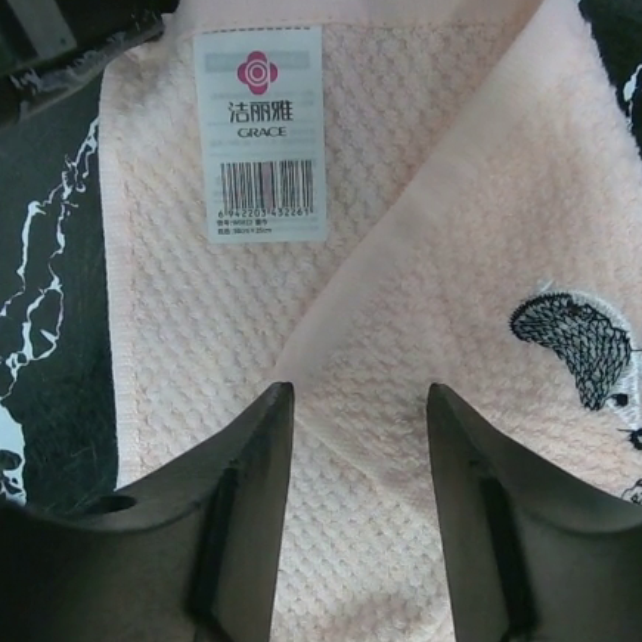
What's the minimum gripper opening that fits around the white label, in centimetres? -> 3.3 cm.
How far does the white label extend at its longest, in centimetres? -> 5.4 cm.
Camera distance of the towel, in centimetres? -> 15.2 cm.
